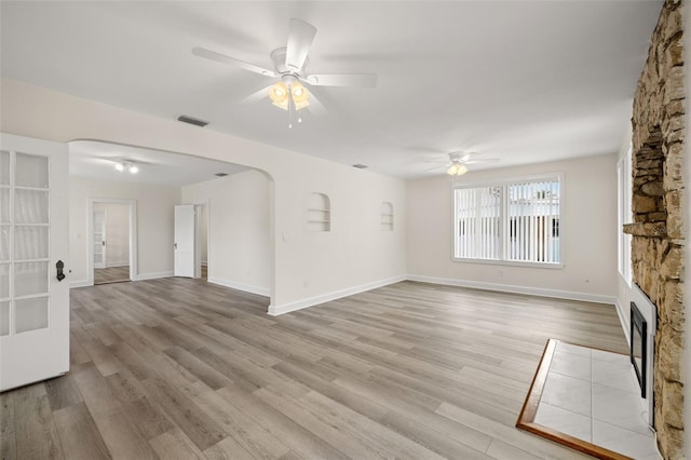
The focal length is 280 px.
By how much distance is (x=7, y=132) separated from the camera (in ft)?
7.78

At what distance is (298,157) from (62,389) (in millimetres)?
3894

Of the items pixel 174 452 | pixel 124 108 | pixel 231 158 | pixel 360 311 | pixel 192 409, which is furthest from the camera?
pixel 360 311

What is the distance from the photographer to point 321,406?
2.16m

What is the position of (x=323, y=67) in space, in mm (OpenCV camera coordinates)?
(-178, -1306, 2279)

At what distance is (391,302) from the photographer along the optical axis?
5.15 m

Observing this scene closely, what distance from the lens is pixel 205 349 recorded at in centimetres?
319

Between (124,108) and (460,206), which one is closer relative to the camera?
(124,108)

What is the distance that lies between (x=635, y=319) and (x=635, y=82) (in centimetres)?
205

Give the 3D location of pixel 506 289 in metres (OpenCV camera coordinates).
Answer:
(3.39, 1.26, 5.96)

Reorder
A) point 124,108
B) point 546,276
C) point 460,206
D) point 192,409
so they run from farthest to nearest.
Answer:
point 460,206
point 546,276
point 124,108
point 192,409

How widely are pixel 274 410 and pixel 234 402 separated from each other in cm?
35

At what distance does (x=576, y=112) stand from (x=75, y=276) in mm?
10023

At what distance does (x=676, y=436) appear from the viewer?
4.79 feet

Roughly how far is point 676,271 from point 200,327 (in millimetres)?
4565

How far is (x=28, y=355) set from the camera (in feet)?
8.00

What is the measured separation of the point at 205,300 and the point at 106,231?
7.17m

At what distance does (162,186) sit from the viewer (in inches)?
322

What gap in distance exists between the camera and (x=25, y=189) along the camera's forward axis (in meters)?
2.46

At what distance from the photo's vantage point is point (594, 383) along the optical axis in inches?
95.7

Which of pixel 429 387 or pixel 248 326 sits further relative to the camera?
pixel 248 326

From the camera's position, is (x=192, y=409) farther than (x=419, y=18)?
Yes

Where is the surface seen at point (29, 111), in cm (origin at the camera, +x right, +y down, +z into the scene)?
(-278, -104, 250)
